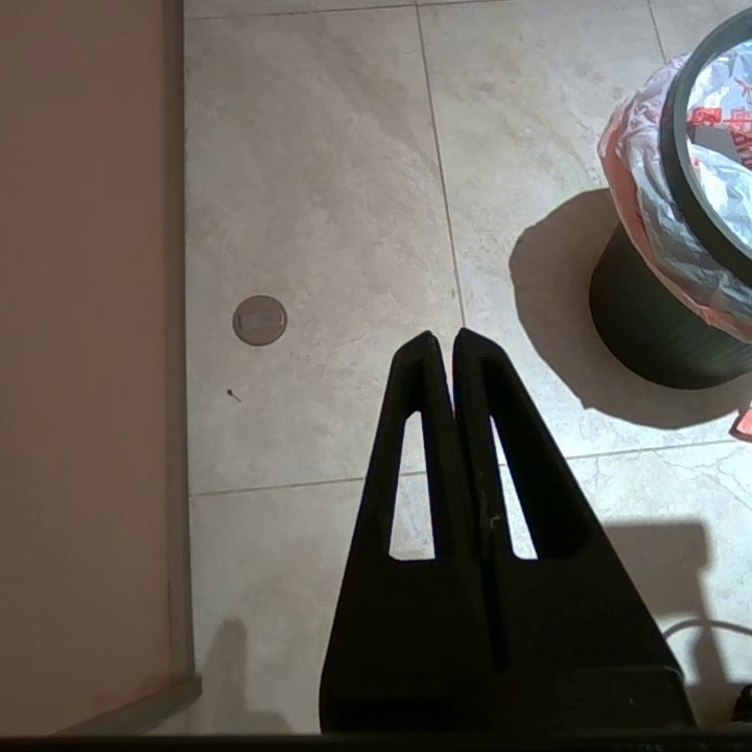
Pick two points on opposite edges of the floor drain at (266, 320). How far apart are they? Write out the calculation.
Real size ~ 5.8 cm
Opposite edges: (233, 320), (286, 320)
Size in pixels = 286 - 233 = 53 px
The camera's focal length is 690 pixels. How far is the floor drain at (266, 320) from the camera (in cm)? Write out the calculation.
Depth = focal length * real size / size in pixels = 690 * 5.8 / 53 = 75.5 cm
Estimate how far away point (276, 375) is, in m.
0.72
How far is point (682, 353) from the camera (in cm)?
63.0
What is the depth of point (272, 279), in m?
0.76
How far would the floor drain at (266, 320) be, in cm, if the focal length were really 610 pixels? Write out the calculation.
Depth = focal length * real size / size in pixels = 610 * 5.8 / 53 = 66.8 cm
